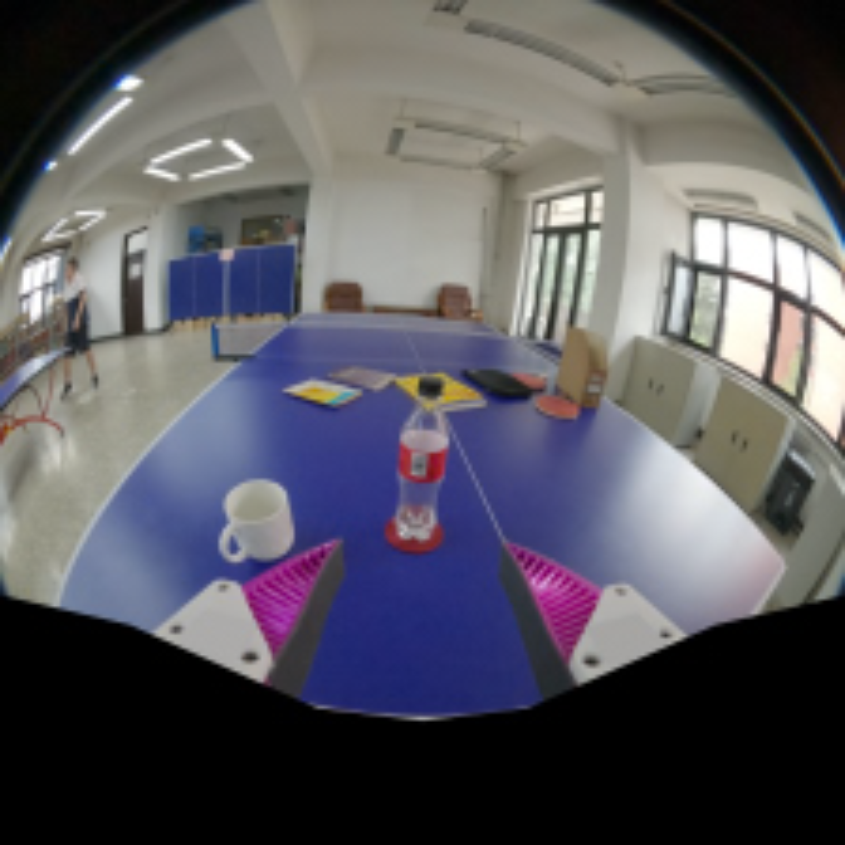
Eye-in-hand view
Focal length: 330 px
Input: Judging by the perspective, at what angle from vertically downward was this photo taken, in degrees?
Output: 64 degrees
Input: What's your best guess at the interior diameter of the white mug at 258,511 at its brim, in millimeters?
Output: 84mm
